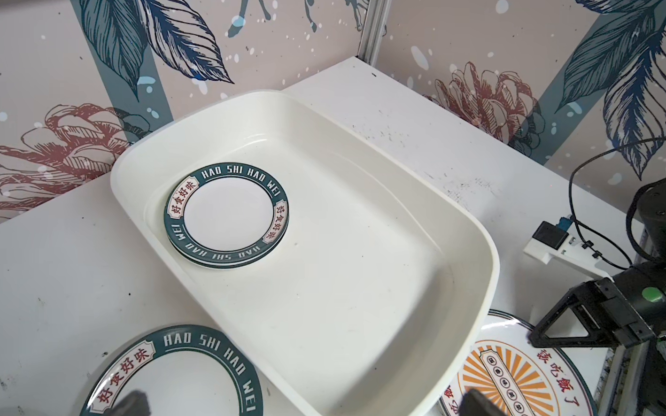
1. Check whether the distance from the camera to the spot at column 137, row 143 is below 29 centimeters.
nope
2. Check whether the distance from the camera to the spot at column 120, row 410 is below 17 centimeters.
yep
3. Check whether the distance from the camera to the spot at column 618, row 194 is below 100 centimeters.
yep
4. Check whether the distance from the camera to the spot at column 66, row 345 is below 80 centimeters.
yep
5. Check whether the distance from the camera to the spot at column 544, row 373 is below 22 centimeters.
nope
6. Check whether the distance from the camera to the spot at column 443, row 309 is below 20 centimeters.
nope
